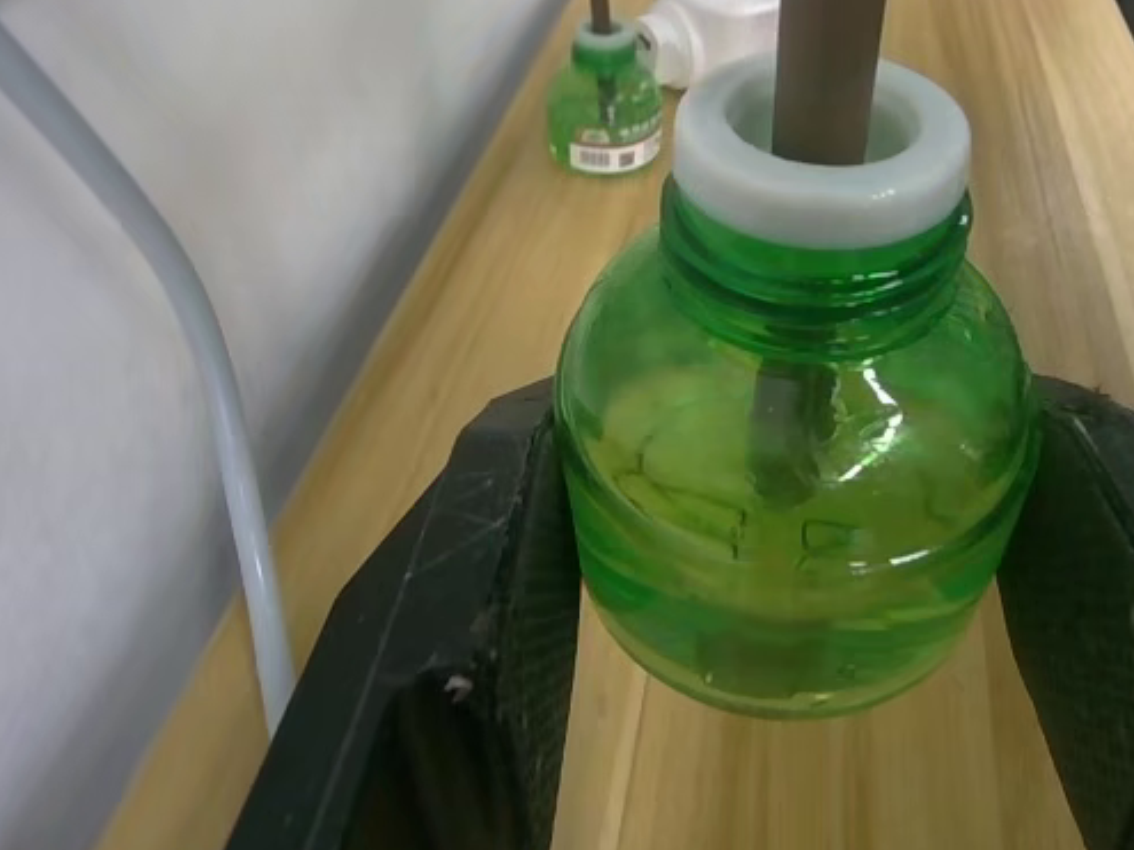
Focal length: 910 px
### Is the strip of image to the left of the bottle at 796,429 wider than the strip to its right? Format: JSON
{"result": "yes"}

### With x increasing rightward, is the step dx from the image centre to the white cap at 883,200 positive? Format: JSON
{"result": "yes"}

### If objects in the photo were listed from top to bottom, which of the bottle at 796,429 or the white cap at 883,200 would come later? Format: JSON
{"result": "the bottle"}

